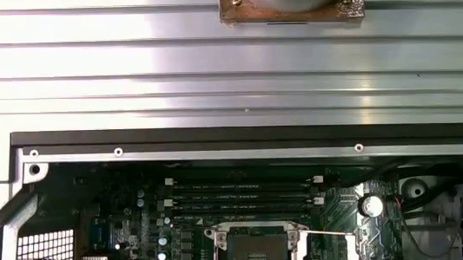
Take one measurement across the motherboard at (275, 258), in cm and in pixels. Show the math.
Real size ≈ 30.3 cm
Edges: (82, 257), (402, 259)
Apparent size = √((402 − 82)² + (259 − 257)²) = 320 px
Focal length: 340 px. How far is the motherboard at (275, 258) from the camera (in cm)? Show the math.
Distance from the camera = focal length × real size / apparent size = 340 × 30.3 / 320 = 32.2 cm
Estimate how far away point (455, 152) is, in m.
0.195
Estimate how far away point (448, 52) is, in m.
0.373
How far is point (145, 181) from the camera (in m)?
0.346
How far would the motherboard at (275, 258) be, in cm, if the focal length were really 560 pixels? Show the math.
Distance from the camera = focal length × real size / apparent size = 560 × 30.3 / 320 = 53.0 cm
